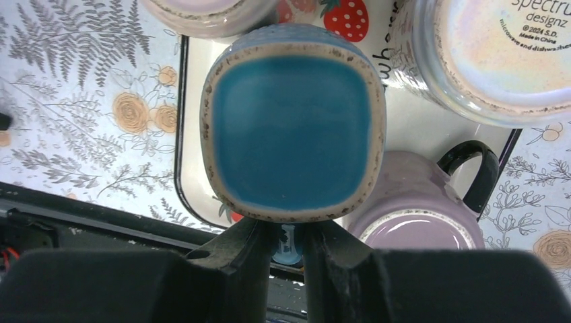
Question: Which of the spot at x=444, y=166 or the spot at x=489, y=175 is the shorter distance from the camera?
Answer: the spot at x=489, y=175

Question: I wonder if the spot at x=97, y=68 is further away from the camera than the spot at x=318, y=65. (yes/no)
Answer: yes

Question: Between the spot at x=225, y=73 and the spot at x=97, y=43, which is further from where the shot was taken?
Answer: the spot at x=97, y=43

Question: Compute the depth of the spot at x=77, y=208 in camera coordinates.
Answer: 34.1 cm

